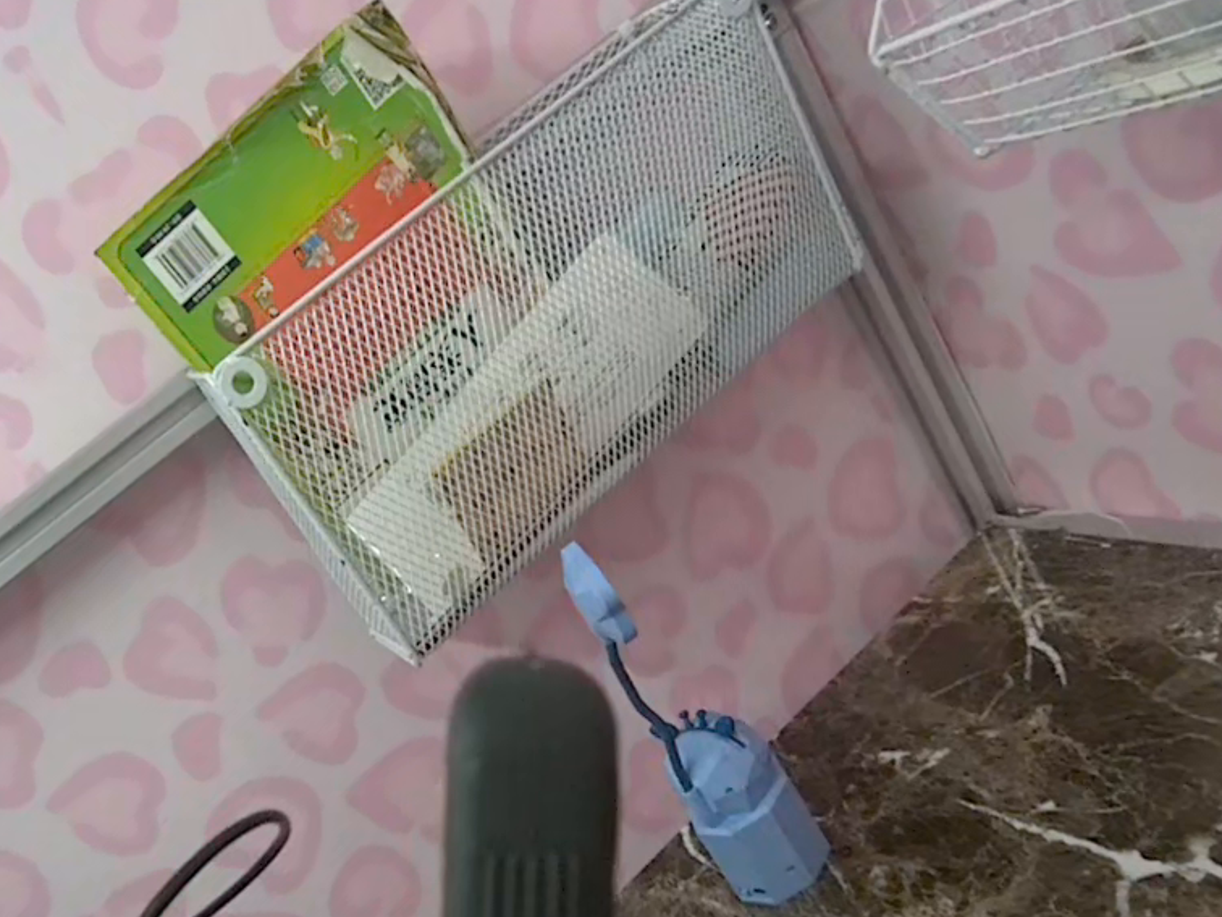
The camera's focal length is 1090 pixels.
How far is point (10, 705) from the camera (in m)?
0.612
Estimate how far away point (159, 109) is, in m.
0.599
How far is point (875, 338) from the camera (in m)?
0.760
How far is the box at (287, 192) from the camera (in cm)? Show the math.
Physical size ≈ 18.4 cm
Opposite edges: (145, 311), (428, 75)
Apparent size = √((428 - 145)² + (311 - 75)²) = 368 px
Distance from the camera = focal length × physical size / apparent size = 1090 × 18.4 / 368 = 54.5 cm
